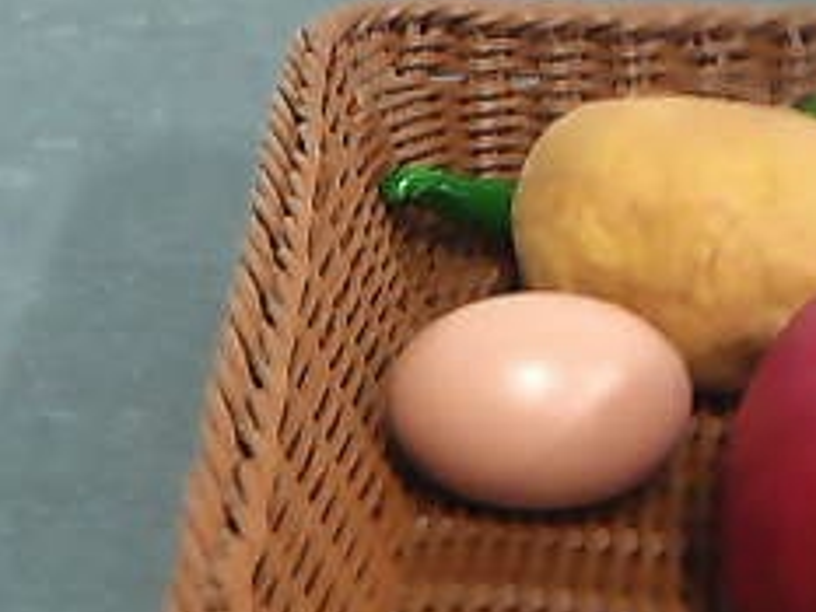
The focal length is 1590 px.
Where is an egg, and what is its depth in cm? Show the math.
Location: (534, 400)
Opposite edges: (386, 400), (691, 400)
Apparent size = 691 - 386 = 305 px
Physical size ~ 6.0 cm
Depth = focal length * physical size / apparent size = 1590 * 6.0 / 305 = 31.3 cm
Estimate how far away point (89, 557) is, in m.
0.328
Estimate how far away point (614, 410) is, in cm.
30.6
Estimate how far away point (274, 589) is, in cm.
24.1
